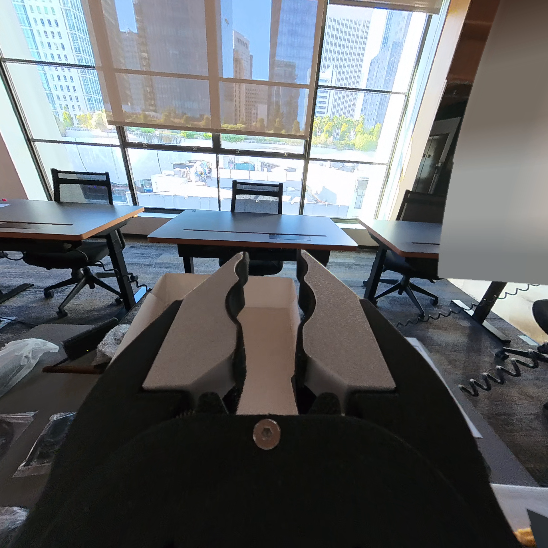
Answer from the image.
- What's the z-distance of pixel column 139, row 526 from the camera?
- About 39 millimeters
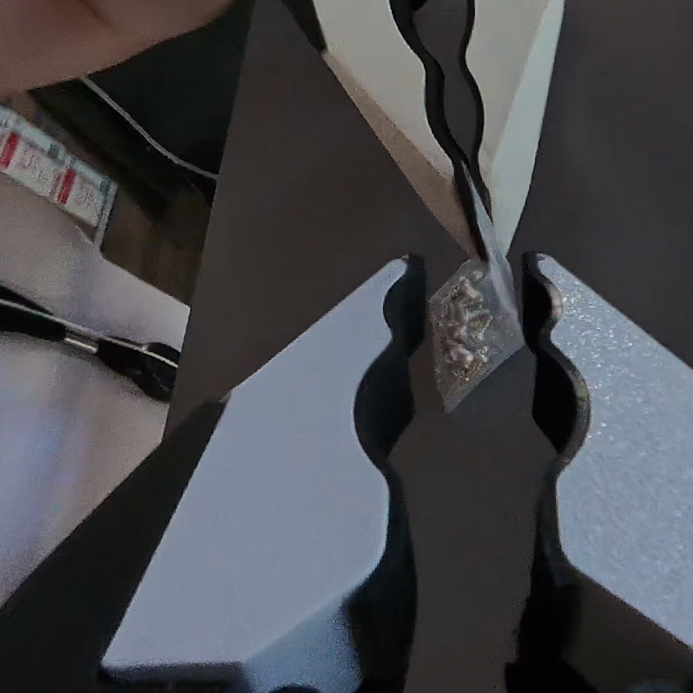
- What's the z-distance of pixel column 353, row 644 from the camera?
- About 73 millimeters
